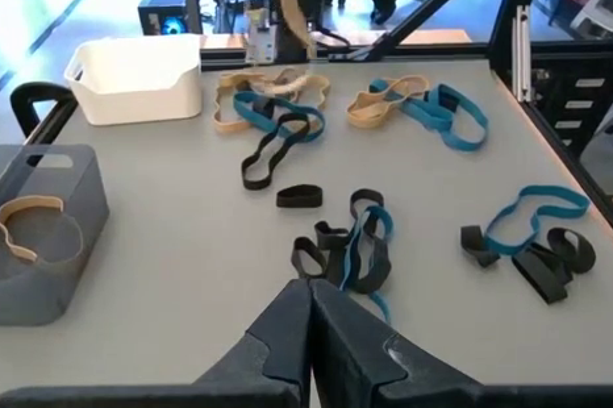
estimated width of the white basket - 18.6 centimeters
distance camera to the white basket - 73.7 centimeters
